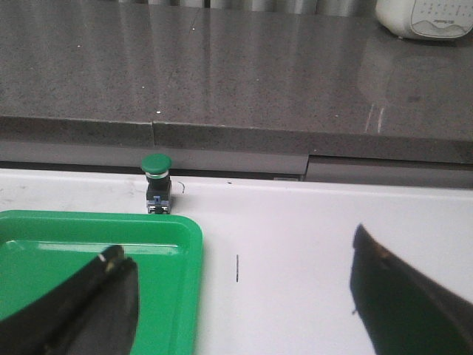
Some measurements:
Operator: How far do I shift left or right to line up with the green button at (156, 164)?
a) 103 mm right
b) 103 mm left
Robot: b)
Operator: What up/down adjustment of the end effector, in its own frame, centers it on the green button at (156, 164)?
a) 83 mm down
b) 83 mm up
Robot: a)
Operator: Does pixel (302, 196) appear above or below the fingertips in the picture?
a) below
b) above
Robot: b)
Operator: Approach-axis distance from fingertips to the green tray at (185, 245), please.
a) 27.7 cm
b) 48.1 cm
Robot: a)
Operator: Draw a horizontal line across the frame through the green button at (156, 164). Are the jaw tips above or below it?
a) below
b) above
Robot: a)
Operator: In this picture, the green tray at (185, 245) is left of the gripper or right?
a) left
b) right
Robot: a)
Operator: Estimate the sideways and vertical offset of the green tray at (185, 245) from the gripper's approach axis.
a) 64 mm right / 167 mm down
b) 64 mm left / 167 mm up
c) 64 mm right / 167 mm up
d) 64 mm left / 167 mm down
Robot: d)
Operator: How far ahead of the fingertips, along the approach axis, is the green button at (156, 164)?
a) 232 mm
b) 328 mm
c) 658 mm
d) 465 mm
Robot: b)
